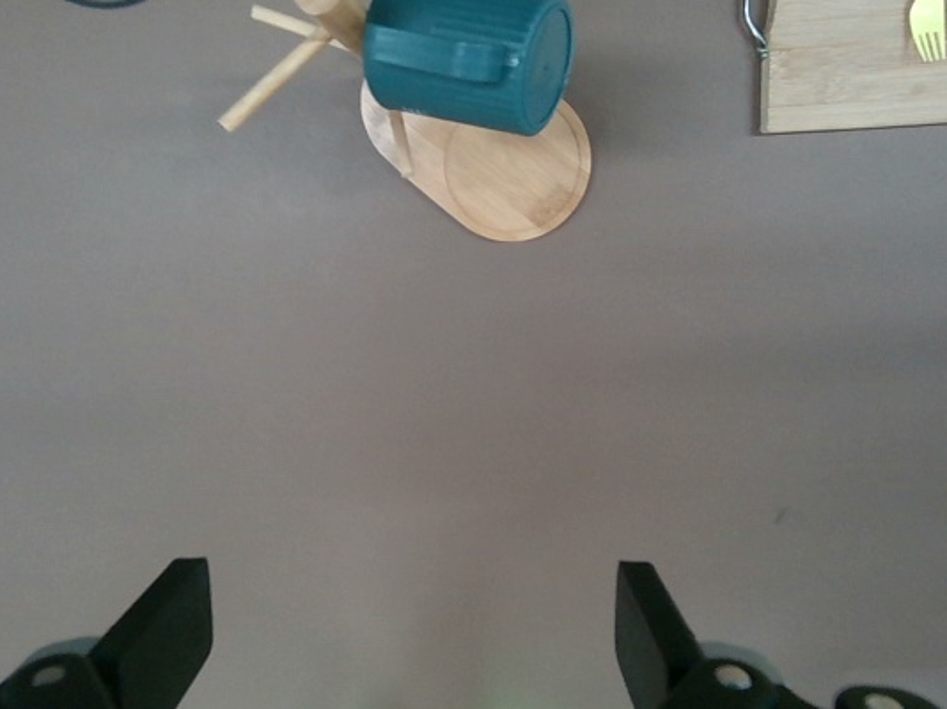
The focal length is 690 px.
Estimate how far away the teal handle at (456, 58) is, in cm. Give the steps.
True size ≈ 6.8 cm
Opposite edges: (377, 45), (504, 66)
Apparent size = √((504 − 377)² + (66 − 45)²) = 129 px
Distance = focal length × true size / apparent size = 690 × 6.8 / 129 = 36.4 cm
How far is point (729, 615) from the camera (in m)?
0.689
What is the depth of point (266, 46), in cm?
60.9
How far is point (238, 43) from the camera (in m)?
0.610
